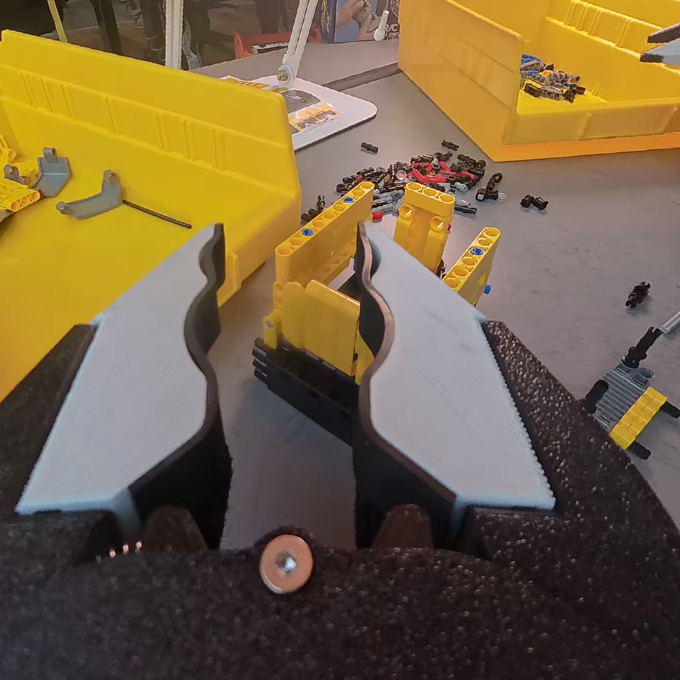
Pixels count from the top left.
How far is the spot at pixel [266, 132] from me, looking through this camera (inches)? A rough figure will do. Don't use digits.
nine inches
From where this photo was taken, how far away is the spot at pixel [444, 373] (inches)? A rough figure will do. Don't use digits.
three inches
Which one is more in the foreground, the spot at pixel [36, 669] or the spot at pixel [222, 95]?
the spot at pixel [36, 669]
What is the depth value of the spot at pixel [655, 430] (inches)? A rough figure will do. Don't use digits.
nine inches
Compute the depth of the spot at pixel [467, 196] in camera coordinates. (in inches) A rough figure will do. Don't use digits.
fourteen inches
Judging from the image, how far is the spot at pixel [467, 196] from the spot at pixel [36, 669] (inches)? A rough figure will do. Don't use digits.
fourteen inches
